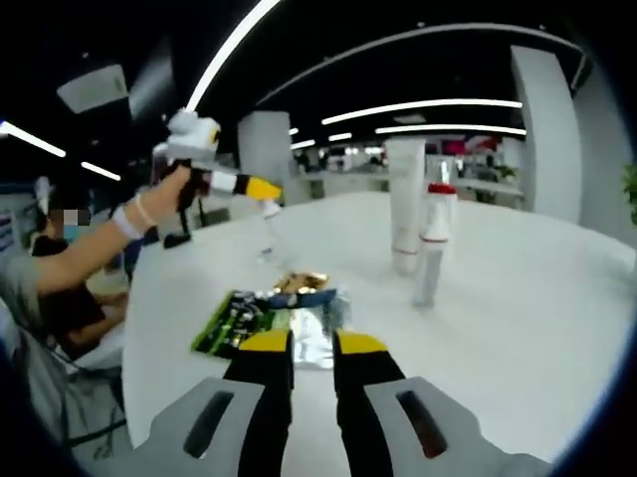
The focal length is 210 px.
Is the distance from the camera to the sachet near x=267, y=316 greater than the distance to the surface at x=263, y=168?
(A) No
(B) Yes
A
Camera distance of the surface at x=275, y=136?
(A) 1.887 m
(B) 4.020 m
B
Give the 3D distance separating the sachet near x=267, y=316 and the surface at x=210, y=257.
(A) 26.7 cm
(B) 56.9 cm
A
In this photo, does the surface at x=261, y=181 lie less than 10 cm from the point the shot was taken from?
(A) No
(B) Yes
A
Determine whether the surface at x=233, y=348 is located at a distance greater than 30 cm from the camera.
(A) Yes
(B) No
B
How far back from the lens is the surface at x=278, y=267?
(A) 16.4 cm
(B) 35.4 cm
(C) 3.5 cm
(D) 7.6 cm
B
